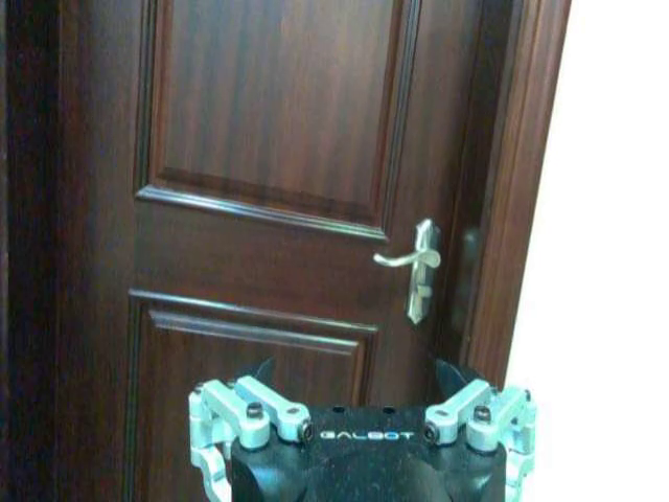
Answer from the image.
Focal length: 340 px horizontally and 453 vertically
What's the range from the camera to the point at (544, 295)? No need to be exact. 583 mm.
How far is the point at (104, 183) from the point at (64, 221)? No need to be exact. 83 mm.
Not the pixel distance, the real one: how far is the point at (82, 345) from the point at (554, 159)? No need to be exact. 863 mm.
From the camera, how far is the point at (554, 159)? No need to be exact. 555 mm.
Quick sanity check: the point at (297, 263) more than 1000 mm out from the camera? True or false? False.
